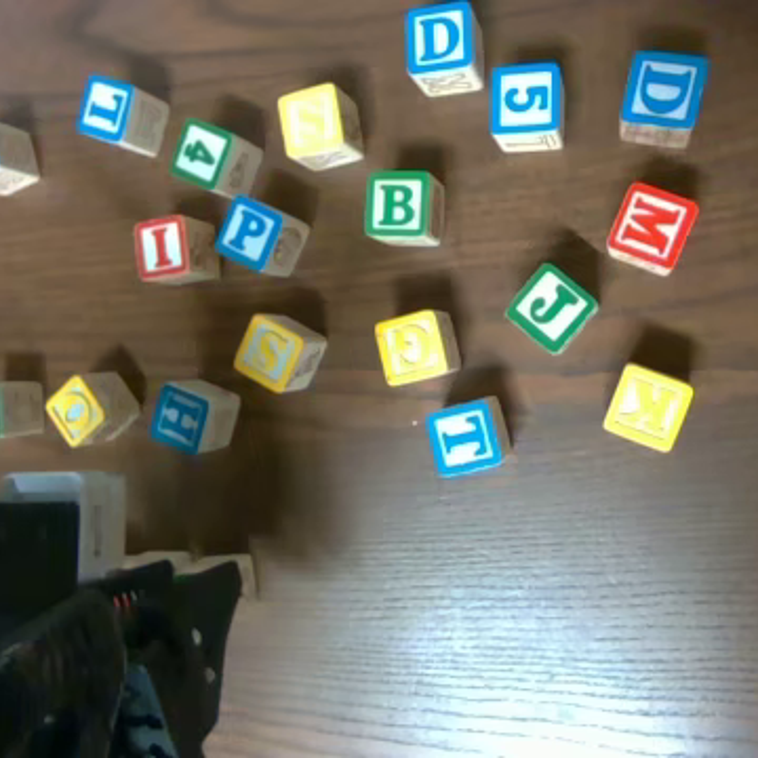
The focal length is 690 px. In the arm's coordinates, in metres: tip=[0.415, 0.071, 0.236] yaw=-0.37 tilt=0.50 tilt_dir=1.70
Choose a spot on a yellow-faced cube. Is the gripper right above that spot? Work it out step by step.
Yellow-faced cube: pixel (415, 337)
Going straight down, the gripper lands at: (573, 451)
Error right in the image ~ -0.069 m
Error up in the image ~ 0.054 m
Image right, in the arm's axes = (cos(yaw), sin(yaw)) = (cos(-0.37), sin(-0.37)) = (0.932, -0.362)
Image up, in the arm's axes = (-sin(yaw), cos(yaw)) = (0.362, 0.932)
Move = error right * image right + error up * image up = -0.069 * (0.932, -0.362) + 0.054 * (0.362, 0.932) = (-0.045, 0.075) m
New position = tip + move = (0.415, 0.071) + (-0.045, 0.075) = (0.370, 0.146) m
Distance to move = sqrt((-0.045)**2 + 0.075**2) = 0.087 m
Lined up (within 0.02 m)? 0.087 >= 0.02, so no
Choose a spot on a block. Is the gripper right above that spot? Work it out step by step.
Block: pixel (649, 403)
Going straight down, the gripper lands at: (573, 451)
Error right in the image ~ 0.034 m
Error up in the image ~ 0.025 m
Image right, in the arm's axes = (cos(yaw), sin(yaw)) = (cos(-0.37), sin(-0.37)) = (0.932, -0.362)
Image up, in the arm's axes = (-sin(yaw), cos(yaw)) = (0.362, 0.932)
Move = error right * image right + error up * image up = 0.034 * (0.932, -0.362) + 0.025 * (0.362, 0.932) = (0.041, 0.011) m
New position = tip + move = (0.415, 0.071) + (0.041, 0.011) = (0.456, 0.082) m
Distance to move = sqrt(0.041**2 + 0.011**2) = 0.042 m
Lined up (within 0.02 m)? 0.042 >= 0.02, so no
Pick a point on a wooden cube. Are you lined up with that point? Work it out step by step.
Wooden cube: pixel (278, 354)
Going straight down, the gripper lands at: (573, 451)
Error right in the image ~ -0.139 m
Error up in the image ~ 0.047 m
Image right, in the arm's axes = (cos(yaw), sin(yaw)) = (cos(-0.37), sin(-0.37)) = (0.932, -0.362)
Image up, in the arm's axes = (-sin(yaw), cos(yaw)) = (0.362, 0.932)
Move = error right * image right + error up * image up = -0.139 * (0.932, -0.362) + 0.047 * (0.362, 0.932) = (-0.113, 0.094) m
New position = tip + move = (0.415, 0.071) + (-0.113, 0.094) = (0.302, 0.165) m
Distance to move = sqrt((-0.113)**2 + 0.094**2) = 0.147 m
Lined up (within 0.02 m)? 0.147 >= 0.02, so no
